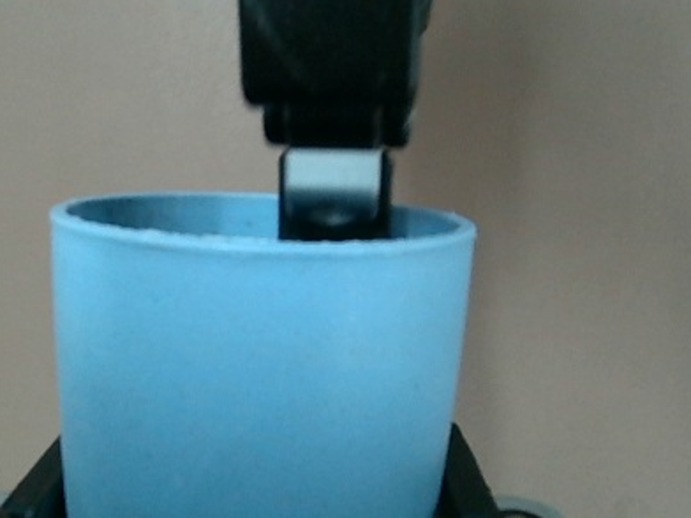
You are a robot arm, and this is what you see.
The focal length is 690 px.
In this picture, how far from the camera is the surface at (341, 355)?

The camera is separated from the surface at (341, 355) by 0.094 m.

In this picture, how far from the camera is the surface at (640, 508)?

The camera is separated from the surface at (640, 508) by 0.462 m.

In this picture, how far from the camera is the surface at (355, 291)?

The camera is separated from the surface at (355, 291) by 0.092 m.

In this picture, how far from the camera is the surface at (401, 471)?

The camera is separated from the surface at (401, 471) by 0.110 m.

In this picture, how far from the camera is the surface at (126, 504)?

The camera is separated from the surface at (126, 504) by 0.102 m.

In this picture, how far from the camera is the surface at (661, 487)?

The camera is separated from the surface at (661, 487) by 0.461 m.

